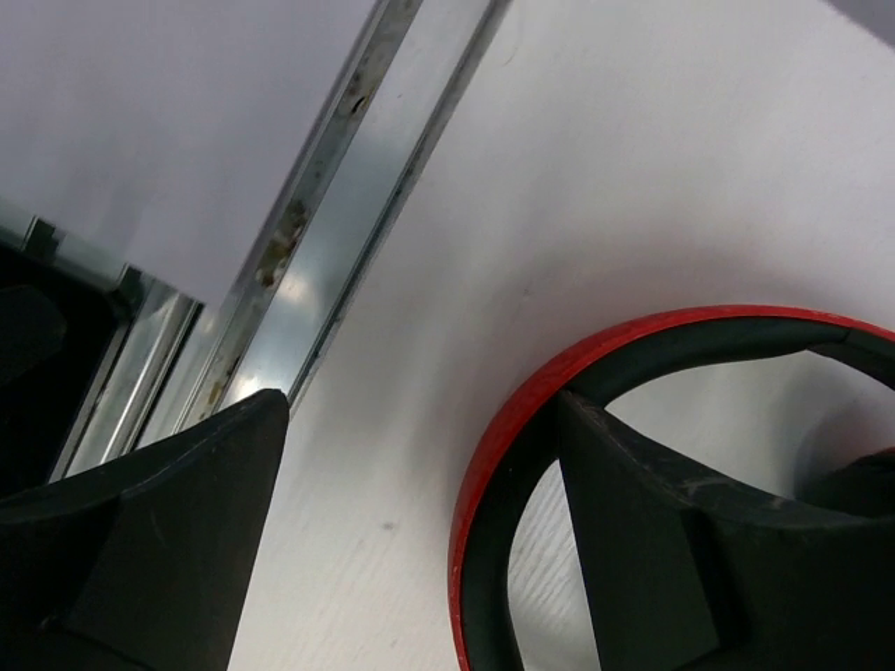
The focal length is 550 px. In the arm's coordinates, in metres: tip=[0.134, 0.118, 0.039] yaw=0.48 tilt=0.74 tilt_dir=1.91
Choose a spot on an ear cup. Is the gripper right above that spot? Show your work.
Ear cup: at (859, 488)
Going straight down, the gripper lands at: (409, 377)
Gap right in the picture ~ 0.147 m
Gap up in the picture ~ -0.037 m
Picture right, in the arm's axes = (cos(yaw), sin(yaw)) = (cos(0.48), sin(0.48)) = (0.887, 0.462)
Picture up, in the arm's axes = (-sin(yaw), cos(yaw)) = (-0.462, 0.887)
Move = gap right * picture right + gap up * picture up = 0.147 * (0.887, 0.462) + (-0.037) * (-0.462, 0.887) = (0.147, 0.035) m
Target = tip + move = (0.134, 0.118) + (0.147, 0.035) = (0.281, 0.153) m
Distance to move = sqrt(0.147**2 + 0.035**2) = 0.151 m
Lined up (within 0.02 m)? 0.151 >= 0.02, so no
